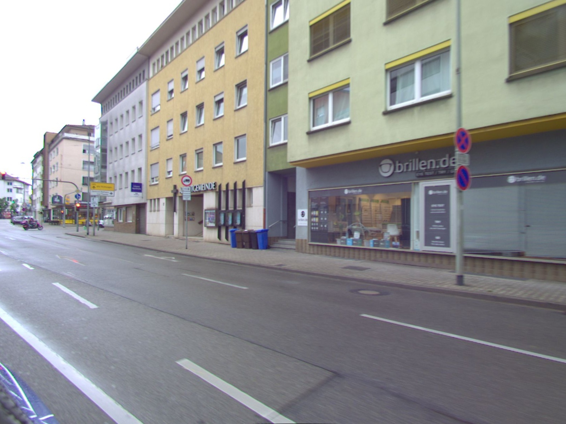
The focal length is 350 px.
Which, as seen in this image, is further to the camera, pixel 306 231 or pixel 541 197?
pixel 306 231

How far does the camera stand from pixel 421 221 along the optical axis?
36.5 ft

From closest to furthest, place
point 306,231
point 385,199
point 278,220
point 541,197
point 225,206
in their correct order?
1. point 541,197
2. point 306,231
3. point 278,220
4. point 385,199
5. point 225,206

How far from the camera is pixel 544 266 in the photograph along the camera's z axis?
860cm

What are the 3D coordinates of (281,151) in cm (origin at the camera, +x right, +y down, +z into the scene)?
(-6, -283, 1682)

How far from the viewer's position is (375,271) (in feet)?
34.6

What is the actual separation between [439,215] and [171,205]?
2207cm

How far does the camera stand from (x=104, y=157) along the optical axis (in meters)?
40.7

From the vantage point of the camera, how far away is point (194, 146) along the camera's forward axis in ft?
78.5

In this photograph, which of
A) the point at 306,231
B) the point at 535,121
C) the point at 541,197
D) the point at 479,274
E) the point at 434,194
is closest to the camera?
the point at 535,121

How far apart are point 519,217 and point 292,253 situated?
900cm

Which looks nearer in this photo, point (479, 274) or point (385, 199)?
point (479, 274)

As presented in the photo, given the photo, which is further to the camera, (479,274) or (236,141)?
(236,141)

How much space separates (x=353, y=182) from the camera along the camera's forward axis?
13351mm

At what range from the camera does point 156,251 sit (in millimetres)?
18858

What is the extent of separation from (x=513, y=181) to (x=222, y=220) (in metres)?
15.1

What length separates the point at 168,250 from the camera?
18.8 meters

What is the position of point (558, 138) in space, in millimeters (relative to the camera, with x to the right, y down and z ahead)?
(6765, -1760, 8400)

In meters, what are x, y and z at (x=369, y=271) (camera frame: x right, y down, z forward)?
(2.63, 1.76, 10.66)

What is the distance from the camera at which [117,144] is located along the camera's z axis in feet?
122

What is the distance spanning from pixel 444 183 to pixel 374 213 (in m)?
8.35

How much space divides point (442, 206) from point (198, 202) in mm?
20029

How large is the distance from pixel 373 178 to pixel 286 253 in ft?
17.4
